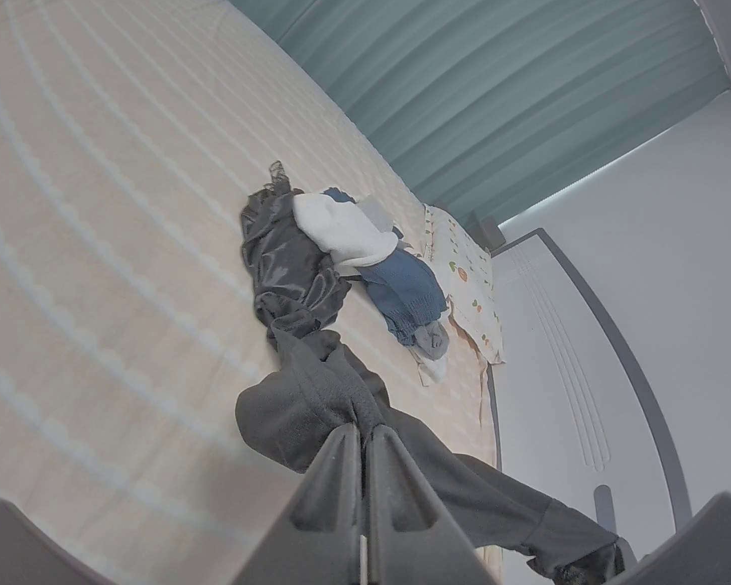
How far apart are pixel (375, 96) and pixel (229, 505) in real space, point to point?
(A) 848 millimeters (B) 1658 millimeters (C) 433 millimeters
Answer:
B
Depth to pixel (324, 244), please.
(A) 372 millimeters (B) 248 millimeters
Answer:
A
what depth is pixel (229, 505) at
(A) 727 millimeters (B) 357 millimeters (C) 175 millimeters (D) 1482 millimeters
Answer:
C
